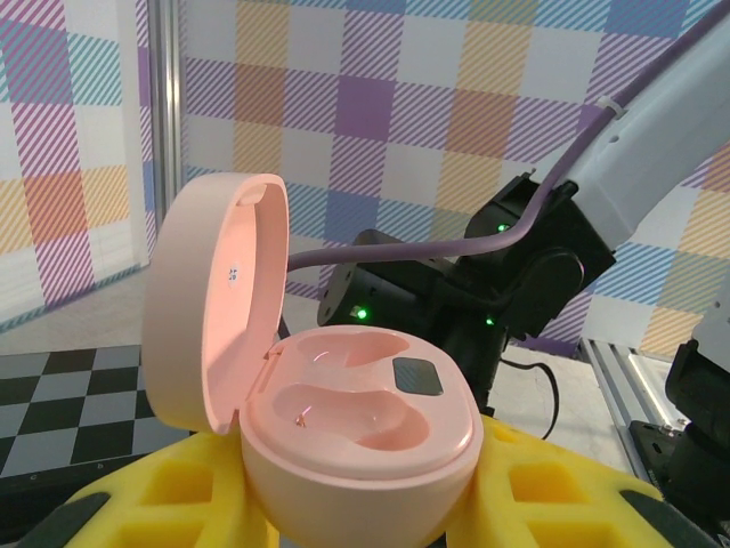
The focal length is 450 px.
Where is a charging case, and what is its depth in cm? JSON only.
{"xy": [358, 421], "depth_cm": 7.4}
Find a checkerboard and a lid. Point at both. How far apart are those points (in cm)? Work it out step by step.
Checkerboard: pixel (74, 405), depth ≈ 36.8 cm
Lid: pixel (236, 290), depth ≈ 9.5 cm
Gap across the image ≈ 23.4 cm
Depth gap = 36.8 − 9.5 = 27.3 cm
Distance = √(gap across the image² + depth gap²) = √(23.4² + 27.3²) = 36.0 cm
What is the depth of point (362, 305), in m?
0.260
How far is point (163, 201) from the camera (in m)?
0.798
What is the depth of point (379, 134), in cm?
69.4
